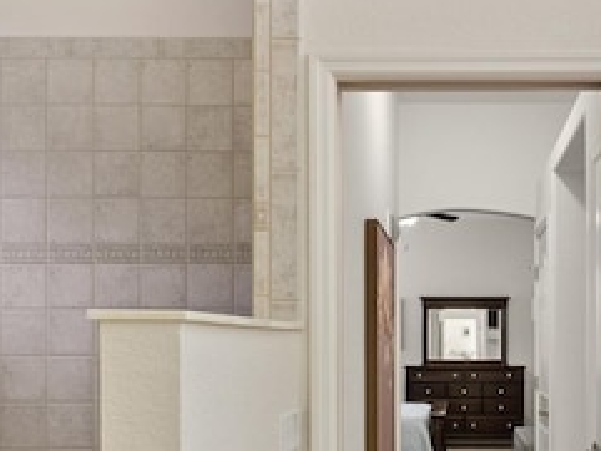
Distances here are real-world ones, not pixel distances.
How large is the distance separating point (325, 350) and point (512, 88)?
92 cm

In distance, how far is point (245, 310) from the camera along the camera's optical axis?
2684mm

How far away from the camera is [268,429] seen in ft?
5.22

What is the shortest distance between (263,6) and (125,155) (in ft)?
3.26

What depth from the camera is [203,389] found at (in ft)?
3.82

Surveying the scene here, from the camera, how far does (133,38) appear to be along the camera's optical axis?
2949 mm

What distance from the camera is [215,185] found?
9.18 ft

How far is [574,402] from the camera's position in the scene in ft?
12.6

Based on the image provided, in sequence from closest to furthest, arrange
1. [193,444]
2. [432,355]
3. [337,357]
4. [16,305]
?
1. [193,444]
2. [337,357]
3. [16,305]
4. [432,355]

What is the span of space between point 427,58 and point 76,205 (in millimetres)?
1498

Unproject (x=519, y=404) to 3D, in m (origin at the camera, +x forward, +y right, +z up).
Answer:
(8.86, 2.90, -2.36)

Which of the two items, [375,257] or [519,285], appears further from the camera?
[519,285]

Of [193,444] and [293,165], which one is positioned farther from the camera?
[293,165]

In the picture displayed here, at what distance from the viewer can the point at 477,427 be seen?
349 inches

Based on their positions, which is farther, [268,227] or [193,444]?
[268,227]

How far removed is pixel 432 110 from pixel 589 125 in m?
2.17

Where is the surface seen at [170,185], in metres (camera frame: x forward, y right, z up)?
(2.83, -0.45, 0.12)

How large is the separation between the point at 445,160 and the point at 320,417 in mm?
3479

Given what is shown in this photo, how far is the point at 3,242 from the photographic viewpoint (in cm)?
291

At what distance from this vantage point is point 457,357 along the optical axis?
9.20 metres

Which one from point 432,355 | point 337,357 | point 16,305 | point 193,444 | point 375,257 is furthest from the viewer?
point 432,355

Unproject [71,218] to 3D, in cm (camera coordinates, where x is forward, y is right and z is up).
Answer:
(288, -82, 0)

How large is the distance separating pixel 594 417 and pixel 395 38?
6.77ft
